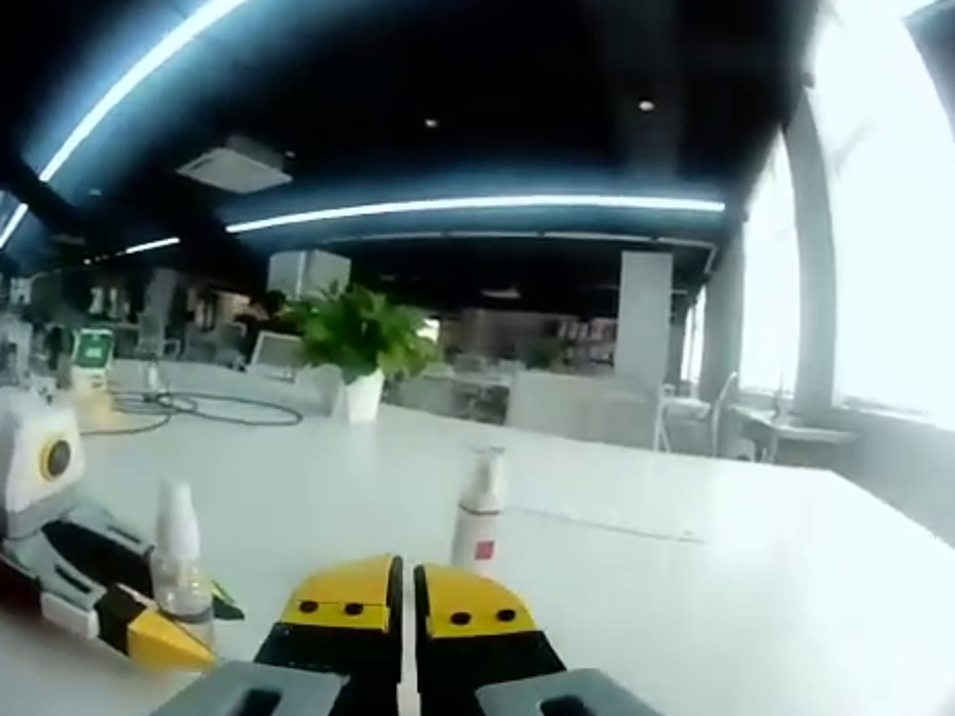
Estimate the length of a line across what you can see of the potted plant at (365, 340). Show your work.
Actual size ≈ 24.5 cm
Edge pixels: (324, 366), (416, 310)
Size in the image = √((416 − 324)² + (366 − 310)²) = 108 px
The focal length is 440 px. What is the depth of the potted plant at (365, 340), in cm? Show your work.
Depth = focal length × actual size / size in the image = 440 × 24.5 / 108 = 99.8 cm
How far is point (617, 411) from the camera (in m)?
1.118
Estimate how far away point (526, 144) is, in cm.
300.0
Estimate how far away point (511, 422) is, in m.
1.244
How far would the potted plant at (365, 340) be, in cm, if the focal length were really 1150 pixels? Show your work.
Depth = focal length × actual size / size in the image = 1150 × 24.5 / 108 = 260.9 cm
